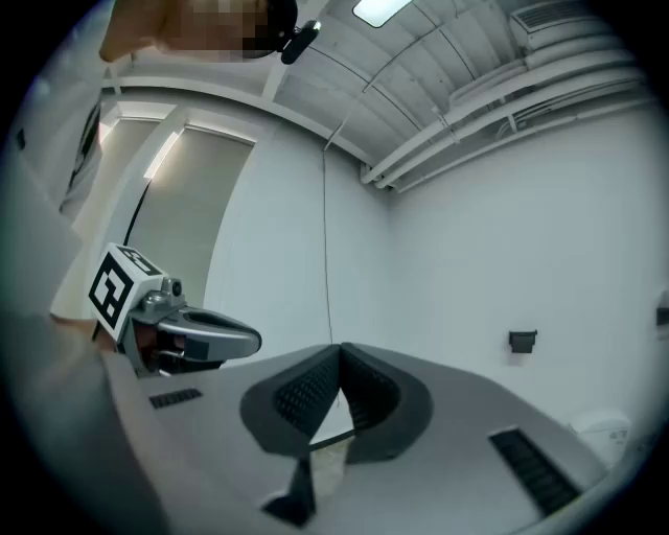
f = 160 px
Input: What's the z-distance of point (327, 190) from the camera?
Output: 1.30 meters
Input: What's the z-distance of point (310, 178) from the camera?
Output: 1.22 meters
Input: What's the z-distance of point (393, 222) from the camera?
Output: 1.75 meters
Input: What's the z-distance of point (269, 185) from the camera?
Output: 1.01 meters
Input: What's the z-distance of point (418, 245) from the camera?
Output: 1.41 meters
Input: What's the z-distance of point (300, 240) from the camera?
Output: 1.09 meters
Input: How much is the distance from point (310, 178) to point (300, 240)?
Output: 0.58 meters
